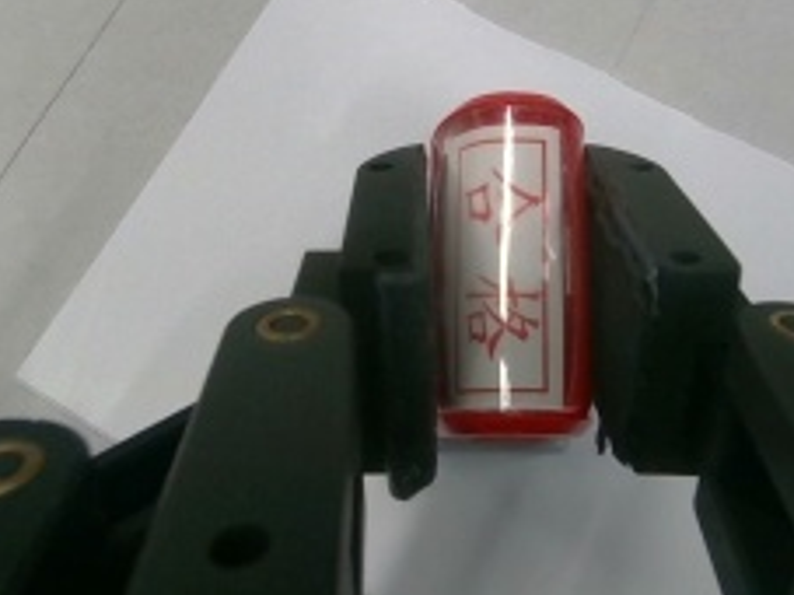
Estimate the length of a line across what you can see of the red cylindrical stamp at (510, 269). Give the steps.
True size ≈ 4.8 cm
Edges: (504, 92), (517, 435)
Size in the image = √((517 - 504)² + (435 - 92)²) = 343 px
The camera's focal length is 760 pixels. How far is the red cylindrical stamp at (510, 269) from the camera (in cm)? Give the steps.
Distance from the camera = focal length · true size / size in the image = 760 · 4.8 / 343 = 10.6 cm
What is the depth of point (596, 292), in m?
0.103
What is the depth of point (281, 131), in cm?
14.1
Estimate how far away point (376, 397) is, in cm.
8.8
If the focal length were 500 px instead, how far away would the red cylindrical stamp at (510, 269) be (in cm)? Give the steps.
Distance from the camera = focal length · true size / size in the image = 500 · 4.8 / 343 = 7.0 cm
